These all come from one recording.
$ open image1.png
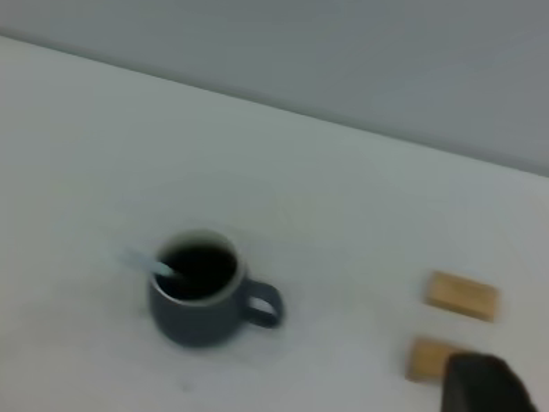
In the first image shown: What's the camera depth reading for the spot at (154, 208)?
It's 83.5 cm away.
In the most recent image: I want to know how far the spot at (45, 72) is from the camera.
About 93.2 cm.
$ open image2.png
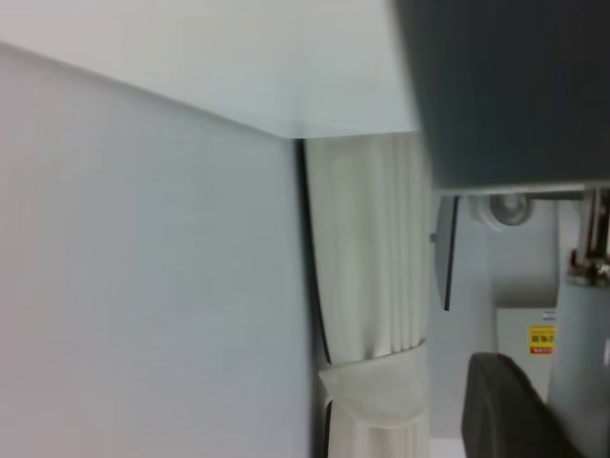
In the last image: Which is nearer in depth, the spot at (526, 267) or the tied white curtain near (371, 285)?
The nearer one is the tied white curtain near (371, 285).
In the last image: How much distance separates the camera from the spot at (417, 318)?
Around 87.3 cm.
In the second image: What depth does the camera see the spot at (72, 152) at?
About 34.5 cm.
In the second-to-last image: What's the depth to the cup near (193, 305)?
The depth is 68.8 cm.
